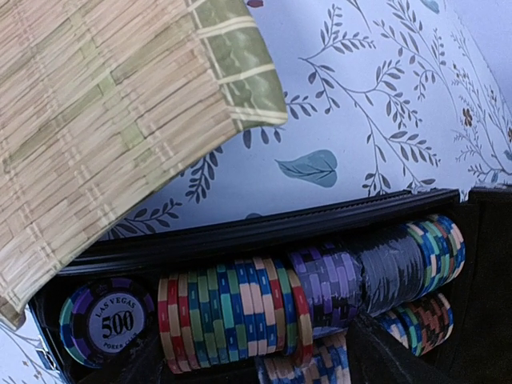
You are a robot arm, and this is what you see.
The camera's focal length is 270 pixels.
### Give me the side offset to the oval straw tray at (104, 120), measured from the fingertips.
left 5.0 centimeters

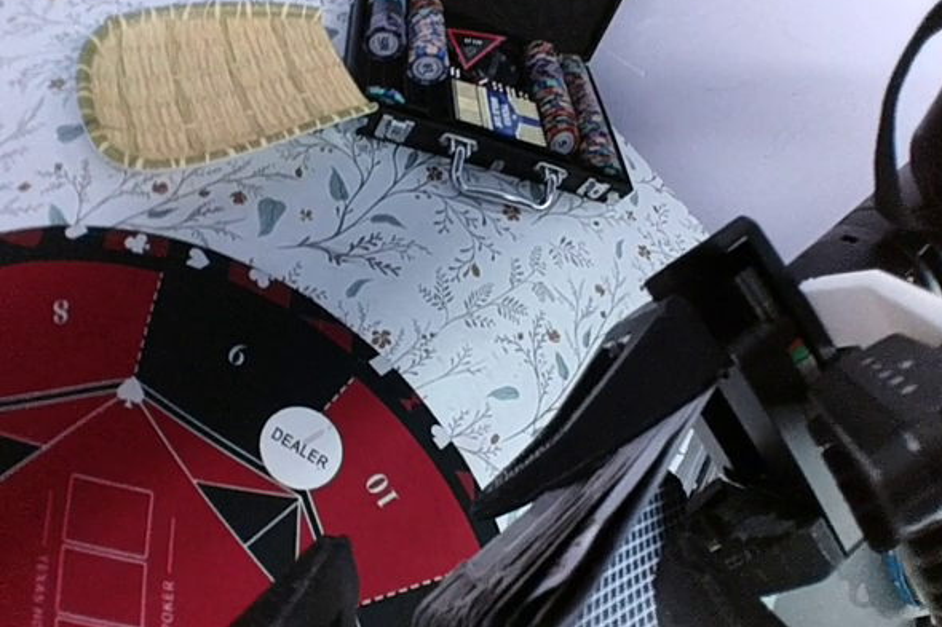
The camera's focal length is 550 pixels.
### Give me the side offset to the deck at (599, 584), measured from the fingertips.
right 1.8 centimeters

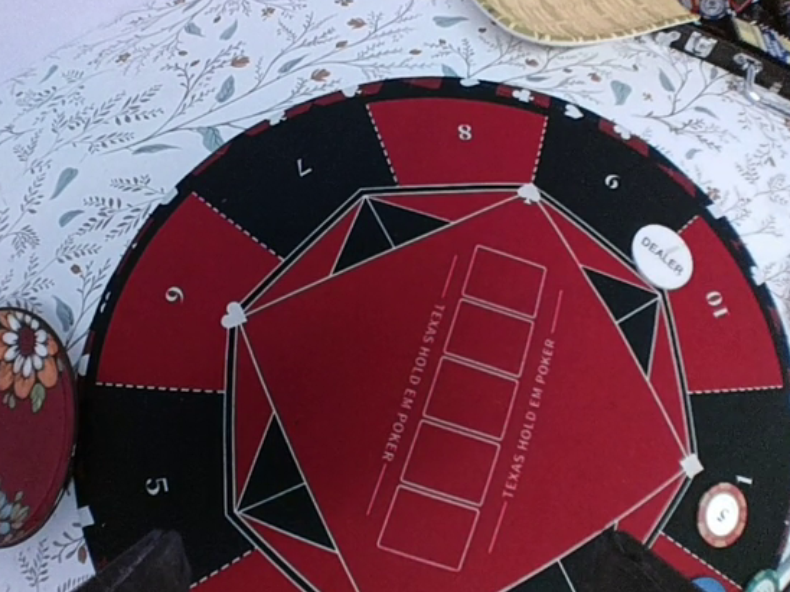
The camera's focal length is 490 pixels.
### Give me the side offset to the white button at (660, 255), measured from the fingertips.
right 18.3 centimeters

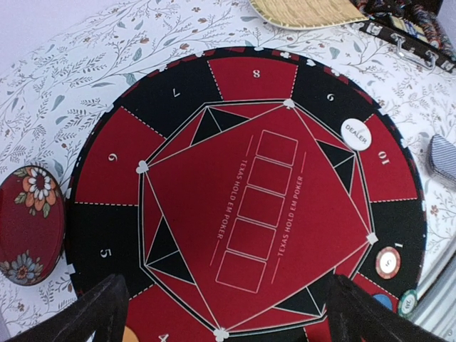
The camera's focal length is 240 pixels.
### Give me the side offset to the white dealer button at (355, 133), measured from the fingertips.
right 17.2 centimeters

